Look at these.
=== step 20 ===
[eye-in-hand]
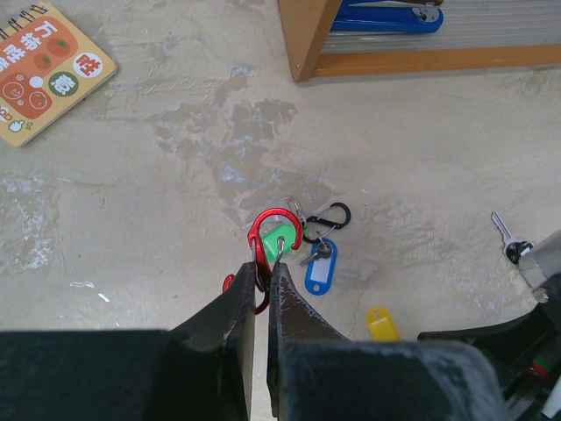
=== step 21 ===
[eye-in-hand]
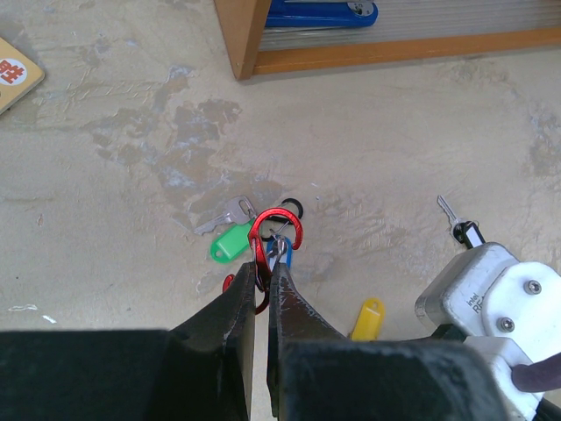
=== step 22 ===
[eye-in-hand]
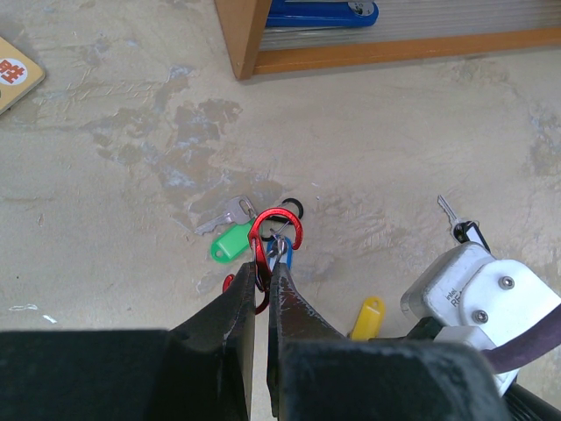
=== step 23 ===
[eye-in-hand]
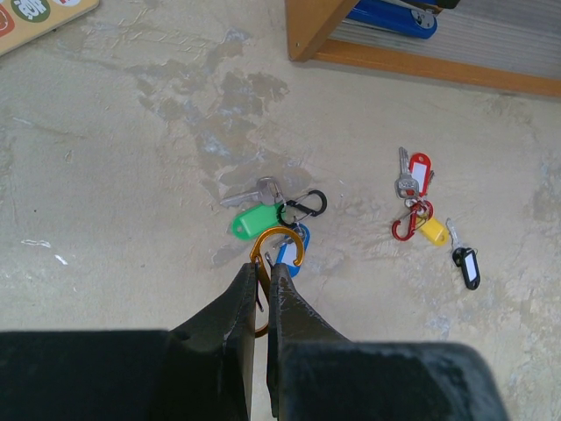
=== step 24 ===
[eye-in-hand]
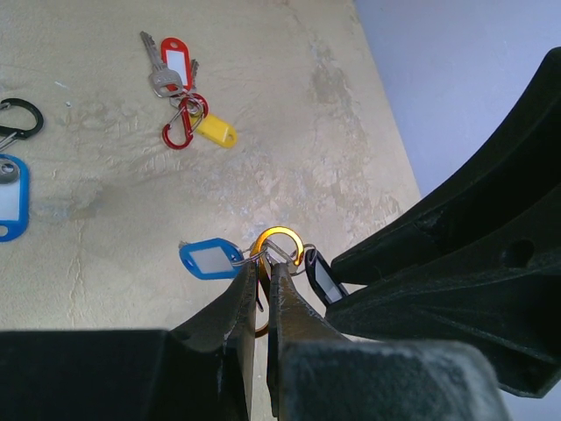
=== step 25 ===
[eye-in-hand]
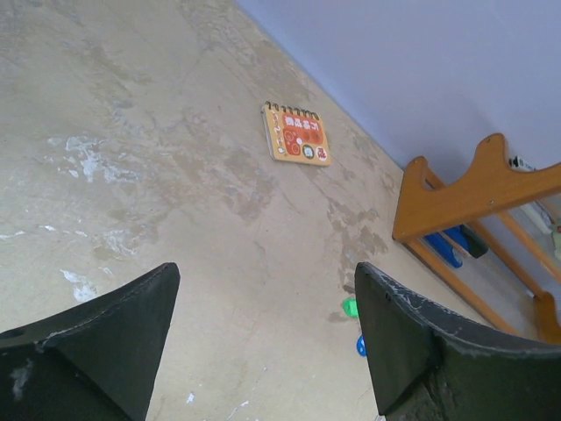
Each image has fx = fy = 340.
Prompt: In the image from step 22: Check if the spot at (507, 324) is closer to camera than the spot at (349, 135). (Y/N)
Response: Y.

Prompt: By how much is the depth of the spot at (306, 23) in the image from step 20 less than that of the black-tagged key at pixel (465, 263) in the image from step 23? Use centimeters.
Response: 10.0 centimeters.

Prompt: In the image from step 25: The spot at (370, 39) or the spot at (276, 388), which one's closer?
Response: The spot at (276, 388).

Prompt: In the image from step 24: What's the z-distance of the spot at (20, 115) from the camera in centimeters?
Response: 19.9 centimeters.

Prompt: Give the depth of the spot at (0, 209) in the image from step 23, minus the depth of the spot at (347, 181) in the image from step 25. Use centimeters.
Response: -29.4 centimeters.

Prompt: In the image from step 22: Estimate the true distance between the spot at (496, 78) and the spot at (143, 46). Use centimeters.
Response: 39.4 centimeters.

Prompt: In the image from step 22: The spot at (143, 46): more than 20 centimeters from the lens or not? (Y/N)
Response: Y.

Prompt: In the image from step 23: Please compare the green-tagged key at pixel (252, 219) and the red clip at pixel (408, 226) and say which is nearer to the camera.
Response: The green-tagged key.

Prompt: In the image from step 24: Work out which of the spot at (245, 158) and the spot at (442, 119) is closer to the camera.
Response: The spot at (245, 158).

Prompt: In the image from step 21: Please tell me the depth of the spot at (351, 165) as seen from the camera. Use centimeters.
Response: 33.2 centimeters.

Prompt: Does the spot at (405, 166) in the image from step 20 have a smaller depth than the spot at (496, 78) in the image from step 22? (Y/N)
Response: Y.

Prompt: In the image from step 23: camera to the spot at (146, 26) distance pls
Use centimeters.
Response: 26.9 centimeters.

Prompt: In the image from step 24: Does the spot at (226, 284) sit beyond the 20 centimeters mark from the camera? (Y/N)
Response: Y.

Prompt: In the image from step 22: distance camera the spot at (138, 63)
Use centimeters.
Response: 29.9 centimeters.

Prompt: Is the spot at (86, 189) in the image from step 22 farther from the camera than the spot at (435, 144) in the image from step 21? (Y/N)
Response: N.

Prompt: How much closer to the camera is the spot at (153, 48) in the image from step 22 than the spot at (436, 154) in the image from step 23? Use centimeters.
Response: 6.1 centimeters.

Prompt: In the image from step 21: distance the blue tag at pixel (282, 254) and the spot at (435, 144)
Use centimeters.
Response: 21.1 centimeters.

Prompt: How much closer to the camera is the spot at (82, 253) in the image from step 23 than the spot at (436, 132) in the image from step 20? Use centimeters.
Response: 9.7 centimeters.

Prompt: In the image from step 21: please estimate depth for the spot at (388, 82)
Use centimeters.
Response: 36.4 centimeters.

